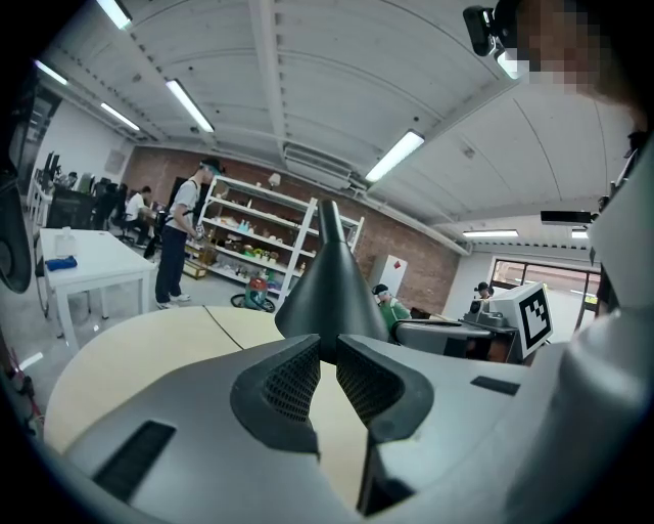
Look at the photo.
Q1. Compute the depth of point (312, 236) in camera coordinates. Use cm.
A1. 316.2

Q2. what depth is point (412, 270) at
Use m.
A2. 3.777

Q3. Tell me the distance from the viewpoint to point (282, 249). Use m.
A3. 3.077

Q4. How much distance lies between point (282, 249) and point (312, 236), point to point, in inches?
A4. 26.1

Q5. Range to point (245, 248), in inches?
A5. 106.8

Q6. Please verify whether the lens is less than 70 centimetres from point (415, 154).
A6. no

